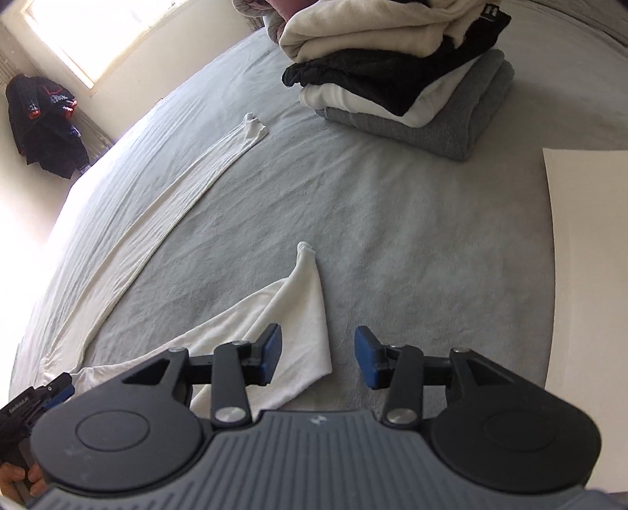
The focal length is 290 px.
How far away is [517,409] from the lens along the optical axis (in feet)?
0.16

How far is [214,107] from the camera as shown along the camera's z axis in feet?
1.87

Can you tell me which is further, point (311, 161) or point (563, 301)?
point (311, 161)

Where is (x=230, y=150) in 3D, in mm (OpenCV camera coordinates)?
(-126, -162, 395)

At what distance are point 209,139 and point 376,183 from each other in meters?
0.37

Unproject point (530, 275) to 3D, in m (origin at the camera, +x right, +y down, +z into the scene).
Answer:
(0.129, 0.009, 0.142)

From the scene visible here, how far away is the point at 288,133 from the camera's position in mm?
339

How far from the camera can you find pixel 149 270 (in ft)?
1.14

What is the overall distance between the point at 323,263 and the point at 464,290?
0.340ft

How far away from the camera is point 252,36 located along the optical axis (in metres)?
1.00

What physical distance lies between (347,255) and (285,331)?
0.232 ft

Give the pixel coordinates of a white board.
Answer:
[589,255]

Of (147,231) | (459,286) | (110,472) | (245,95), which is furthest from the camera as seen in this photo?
(245,95)

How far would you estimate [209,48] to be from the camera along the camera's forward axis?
170.2 cm

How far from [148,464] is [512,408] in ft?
0.26

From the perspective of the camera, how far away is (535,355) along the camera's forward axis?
12.0 cm

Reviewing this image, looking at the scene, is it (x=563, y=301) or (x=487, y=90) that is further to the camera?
(x=487, y=90)

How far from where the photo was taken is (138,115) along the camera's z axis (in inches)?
76.73
